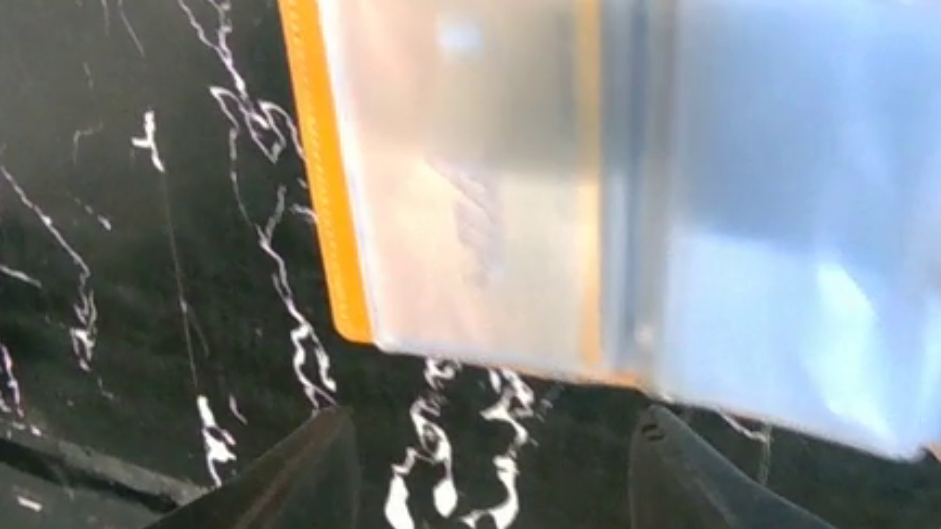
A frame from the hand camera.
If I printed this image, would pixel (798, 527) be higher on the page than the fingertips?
No
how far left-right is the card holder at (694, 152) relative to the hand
Right: 1.5 inches
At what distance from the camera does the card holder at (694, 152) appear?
7.1 inches
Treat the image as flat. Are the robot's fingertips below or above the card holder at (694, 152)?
Below
